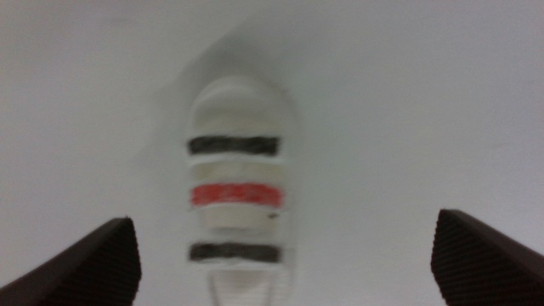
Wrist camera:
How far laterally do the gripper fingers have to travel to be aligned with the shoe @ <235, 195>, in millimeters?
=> 22 mm left
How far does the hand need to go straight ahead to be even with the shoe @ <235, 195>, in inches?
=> 2 in
